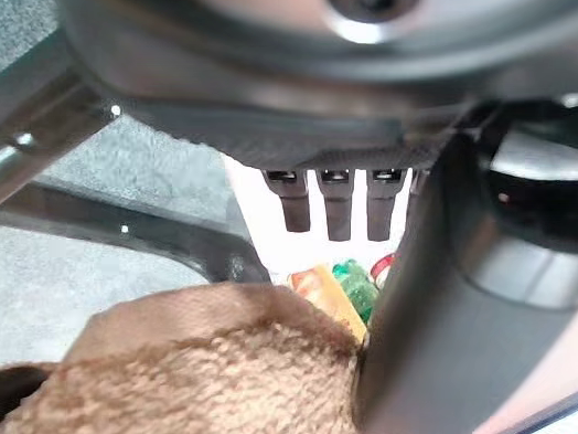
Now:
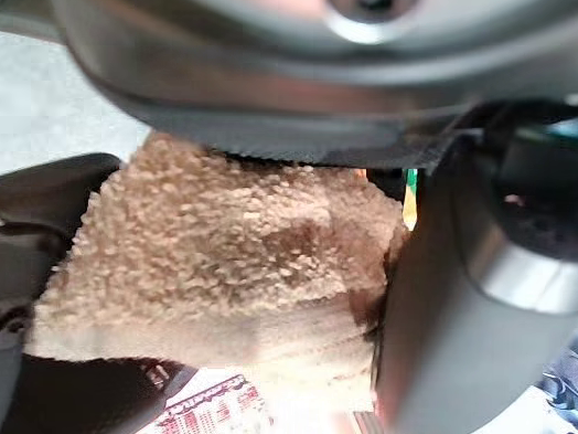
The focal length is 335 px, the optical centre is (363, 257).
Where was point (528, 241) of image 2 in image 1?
on the gripper
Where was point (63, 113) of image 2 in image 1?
[30, 287]
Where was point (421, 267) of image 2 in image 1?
on the gripper
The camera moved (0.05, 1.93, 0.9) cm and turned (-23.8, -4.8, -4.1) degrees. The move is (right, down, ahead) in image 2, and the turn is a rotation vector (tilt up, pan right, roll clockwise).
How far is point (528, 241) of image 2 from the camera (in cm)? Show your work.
Same point in image 1: it moves with the camera, so can't triangulate
Depth ≈ 5.2 cm
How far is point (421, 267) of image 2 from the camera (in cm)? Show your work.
Same point in image 1: it moves with the camera, so can't triangulate
Depth ≈ 7.0 cm
